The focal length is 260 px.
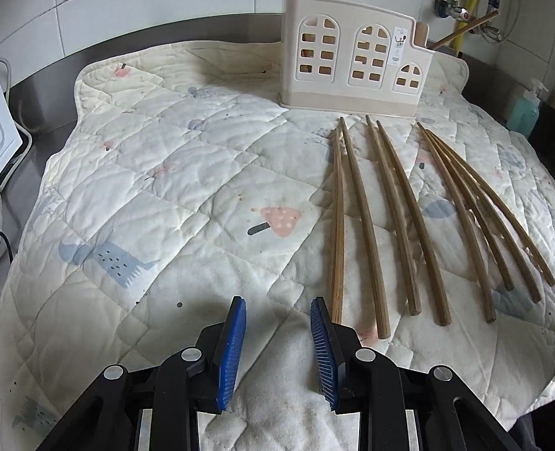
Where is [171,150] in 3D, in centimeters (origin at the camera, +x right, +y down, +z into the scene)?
(-9.9, -7.2, 22.8)

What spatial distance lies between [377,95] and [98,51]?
0.417 m

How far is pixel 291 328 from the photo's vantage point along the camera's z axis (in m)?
0.126

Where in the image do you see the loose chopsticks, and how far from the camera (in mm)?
[399,222], 172 mm

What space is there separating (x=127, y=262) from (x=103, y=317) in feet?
0.128

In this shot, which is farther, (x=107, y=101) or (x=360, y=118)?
(x=107, y=101)

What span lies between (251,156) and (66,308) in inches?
7.33

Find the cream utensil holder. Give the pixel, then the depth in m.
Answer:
(354, 71), 0.259 m

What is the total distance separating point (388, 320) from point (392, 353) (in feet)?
0.062

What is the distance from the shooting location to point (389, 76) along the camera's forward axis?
26.2cm

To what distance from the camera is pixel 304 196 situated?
0.619 ft

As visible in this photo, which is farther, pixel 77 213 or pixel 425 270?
pixel 77 213

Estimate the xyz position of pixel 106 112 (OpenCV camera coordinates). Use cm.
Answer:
(-25.7, -17.3, 30.8)

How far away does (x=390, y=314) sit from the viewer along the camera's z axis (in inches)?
5.18

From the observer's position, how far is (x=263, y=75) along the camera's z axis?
1.221 feet

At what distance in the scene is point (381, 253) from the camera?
0.519ft

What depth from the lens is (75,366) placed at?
0.320 feet

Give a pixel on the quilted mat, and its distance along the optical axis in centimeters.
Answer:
(173, 183), 19.6 centimeters

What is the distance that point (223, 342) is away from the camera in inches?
3.29
